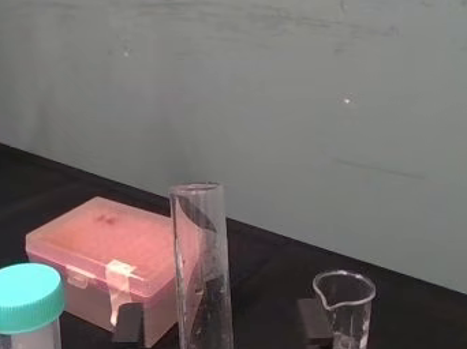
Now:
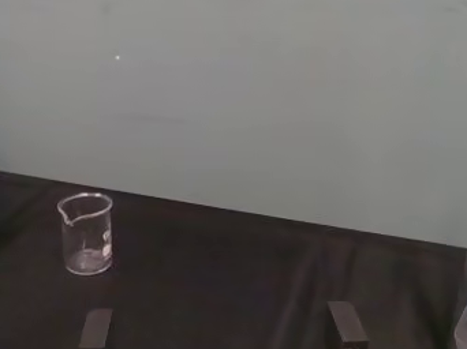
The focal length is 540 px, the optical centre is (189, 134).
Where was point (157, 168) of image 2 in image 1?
[379, 223]
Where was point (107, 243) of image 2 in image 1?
[365, 334]
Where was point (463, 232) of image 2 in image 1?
out of view
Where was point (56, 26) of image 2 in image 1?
[284, 65]
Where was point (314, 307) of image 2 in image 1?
out of view
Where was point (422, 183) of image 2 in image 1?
out of view
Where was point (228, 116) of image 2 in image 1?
out of view
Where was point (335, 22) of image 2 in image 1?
out of view
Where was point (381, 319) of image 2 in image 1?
out of view
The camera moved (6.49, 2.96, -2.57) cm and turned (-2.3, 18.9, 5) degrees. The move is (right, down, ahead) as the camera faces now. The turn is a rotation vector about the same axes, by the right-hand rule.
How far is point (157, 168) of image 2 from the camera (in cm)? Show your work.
Match in image 1: (379, 223)
Lens distortion: small
Corrected for the turn = (379, 223) rotated by (2.3, -18.9, -5) degrees = (199, 188)
Disparity in x = 199 - 157 = 42 px
Pixels from centre = 199 - 189 = 10 px
Depth = (focal length × move right - pixels from centre × move ahead) / disparity = (540 × 6.49 - 10 × (-2.57)) / 42 = (3504.6 - (-25.7)) / 42 = 3530.3 / 42 = 84.1 cm
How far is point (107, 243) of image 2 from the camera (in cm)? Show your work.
Match in image 1: (365, 334)
Lens distortion: small
Corrected for the turn = (365, 334) rotated by (2.3, -18.9, -5) degrees = (195, 292)
Disparity in x = 195 - 107 = 88 px
Pixels from centre = 195 - 189 = 6 px
Depth = (focal length × move right - pixels from centre × move ahead) / disparity = (540 × 6.49 - 6 × (-2.57)) / 88 = (3504.6 - (-15.42)) / 88 = 3520.02 / 88 = 40.0 cm
